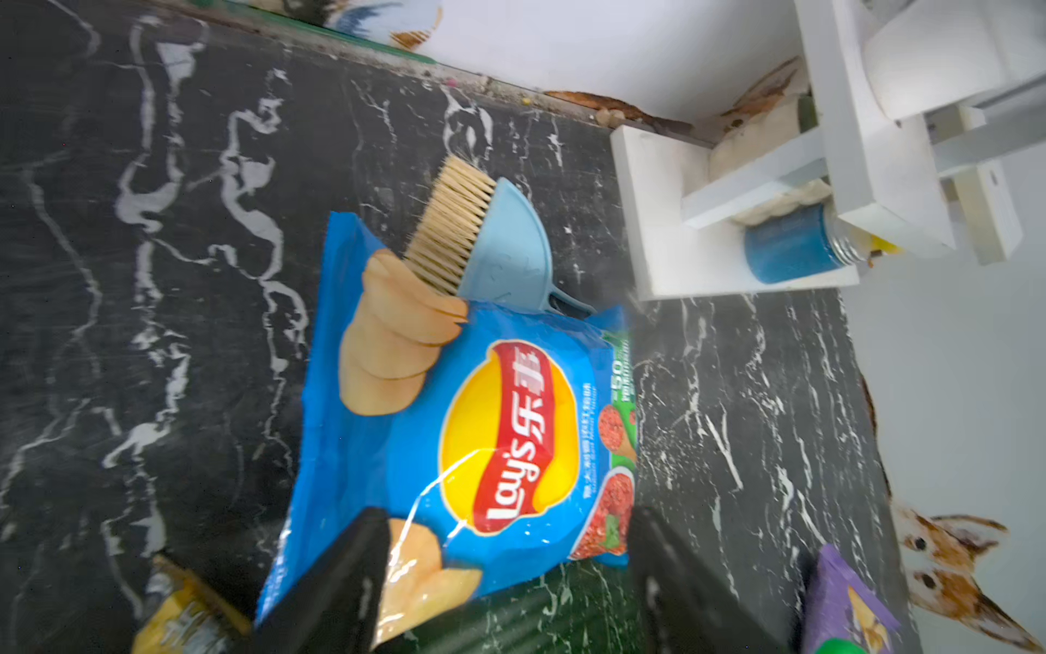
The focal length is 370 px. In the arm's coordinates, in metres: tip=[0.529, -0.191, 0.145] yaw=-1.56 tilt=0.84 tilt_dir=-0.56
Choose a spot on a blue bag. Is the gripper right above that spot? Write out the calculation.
Blue bag: at (463, 431)
Spot straight below the gripper: (449, 491)
Gap right in the image ~ 0.004 m
Gap up in the image ~ 0.020 m
Image right, in the arm's axes = (cos(yaw), sin(yaw)) = (cos(-1.56), sin(-1.56)) = (0.011, -1.000)
Image up, in the arm's axes = (-sin(yaw), cos(yaw)) = (1.000, 0.011)
Move = gap right * image right + gap up * image up = 0.004 * (0.011, -1.000) + 0.020 * (1.000, 0.011) = (0.020, -0.004) m
Goal = tip + move = (0.529, -0.191) + (0.020, -0.004) = (0.549, -0.195) m
Length of the move = sqrt(0.020**2 + (-0.004)**2) = 0.02040 m
Lined up (within 0.02 m)? 0.02040 >= 0.02, so no
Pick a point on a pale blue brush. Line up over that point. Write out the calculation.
Pale blue brush: at (509, 243)
Spot straight below the gripper: (449, 491)
Gap right in the image ~ 0.070 m
Gap up in the image ~ 0.132 m
Image right, in the arm's axes = (cos(yaw), sin(yaw)) = (cos(-1.56), sin(-1.56)) = (0.011, -1.000)
Image up, in the arm's axes = (-sin(yaw), cos(yaw)) = (1.000, 0.011)
Move = gap right * image right + gap up * image up = 0.070 * (0.011, -1.000) + 0.132 * (1.000, 0.011) = (0.133, -0.069) m
Goal = tip + move = (0.529, -0.191) + (0.133, -0.069) = (0.662, -0.260) m
Length of the move = sqrt(0.133**2 + (-0.069)**2) = 0.150 m
Already lined up (within 0.02 m)? 0.150 >= 0.02, so no
